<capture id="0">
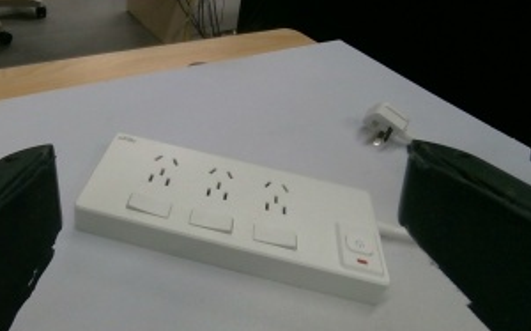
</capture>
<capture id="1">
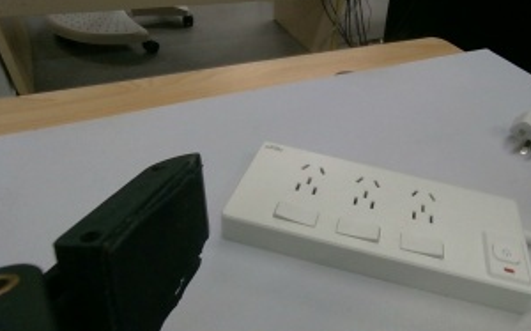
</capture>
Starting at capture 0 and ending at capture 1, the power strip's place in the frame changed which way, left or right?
right
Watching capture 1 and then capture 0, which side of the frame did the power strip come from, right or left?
right
